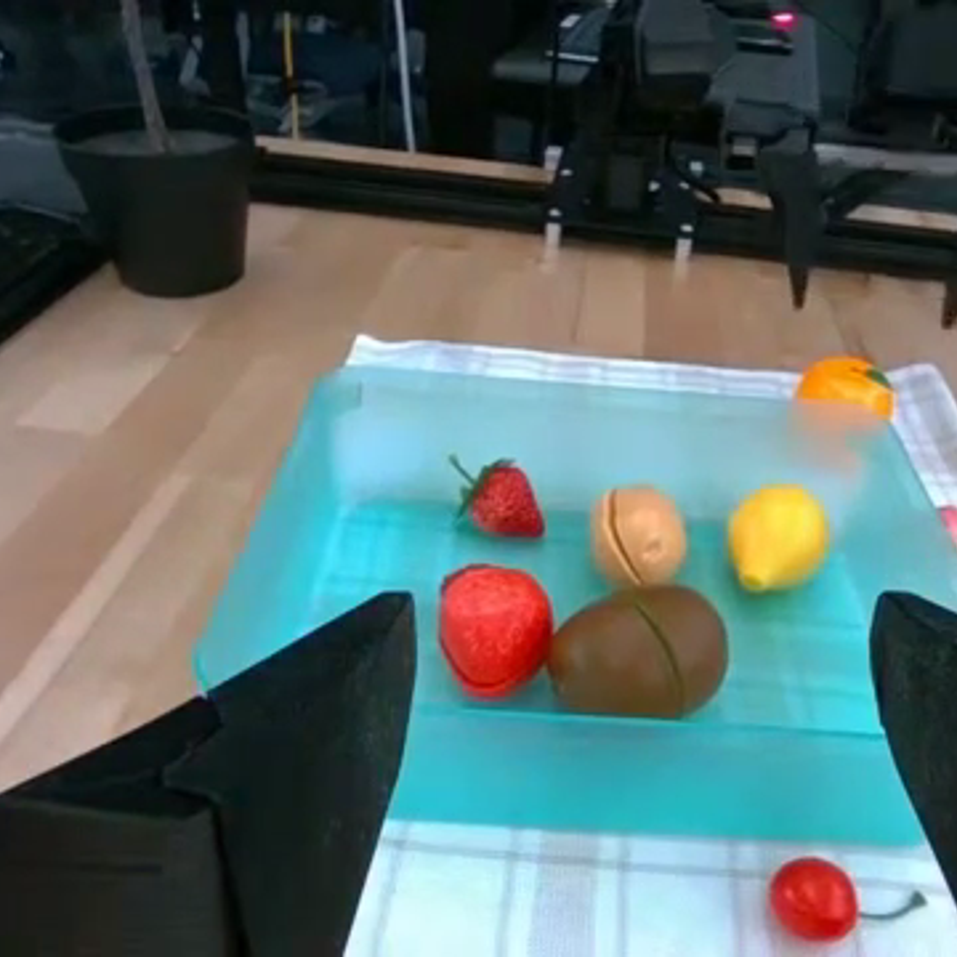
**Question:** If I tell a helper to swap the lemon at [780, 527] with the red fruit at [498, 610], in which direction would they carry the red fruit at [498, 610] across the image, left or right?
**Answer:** right

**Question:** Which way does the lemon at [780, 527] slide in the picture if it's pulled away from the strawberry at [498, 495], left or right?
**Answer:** right

